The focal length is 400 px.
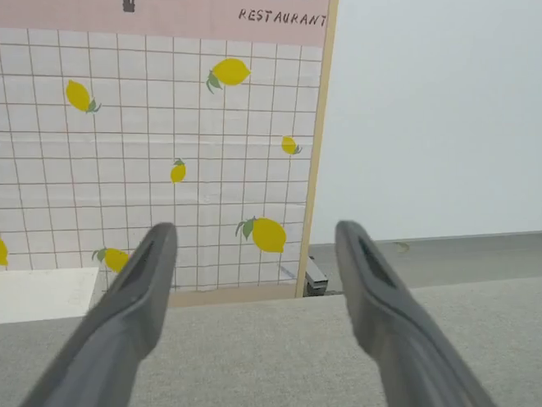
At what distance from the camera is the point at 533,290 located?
1.632 ft

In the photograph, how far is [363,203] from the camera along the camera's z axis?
1213 millimetres

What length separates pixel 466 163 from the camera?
4.150ft

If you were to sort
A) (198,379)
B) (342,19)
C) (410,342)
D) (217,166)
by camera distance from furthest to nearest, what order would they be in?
(342,19), (217,166), (198,379), (410,342)

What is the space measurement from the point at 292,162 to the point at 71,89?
46.2cm

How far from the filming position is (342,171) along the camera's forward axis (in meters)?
1.155

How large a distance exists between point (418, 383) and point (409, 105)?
1153mm

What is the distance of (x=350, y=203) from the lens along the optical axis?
120.0 cm

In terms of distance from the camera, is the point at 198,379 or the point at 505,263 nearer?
the point at 198,379

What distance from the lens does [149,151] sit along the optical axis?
2.604 ft

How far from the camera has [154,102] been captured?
76.4 centimetres

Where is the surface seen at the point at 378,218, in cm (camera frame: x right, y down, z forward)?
(32.0, 4.4, 124.8)

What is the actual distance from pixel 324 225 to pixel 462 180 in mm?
460

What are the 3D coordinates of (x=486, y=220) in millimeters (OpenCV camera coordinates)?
(699, 54, 1369)

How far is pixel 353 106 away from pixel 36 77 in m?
0.756

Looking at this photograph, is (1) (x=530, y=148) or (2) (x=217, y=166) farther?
(1) (x=530, y=148)

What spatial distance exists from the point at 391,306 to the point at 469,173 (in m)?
1.319

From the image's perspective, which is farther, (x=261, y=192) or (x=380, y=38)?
(x=380, y=38)

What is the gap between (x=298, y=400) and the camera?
289 mm

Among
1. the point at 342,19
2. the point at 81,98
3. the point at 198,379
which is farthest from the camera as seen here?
the point at 342,19

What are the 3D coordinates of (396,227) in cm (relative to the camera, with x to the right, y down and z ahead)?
(38.2, 7.3, 127.8)

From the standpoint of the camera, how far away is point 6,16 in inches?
25.31

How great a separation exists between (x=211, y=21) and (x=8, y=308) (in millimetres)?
650
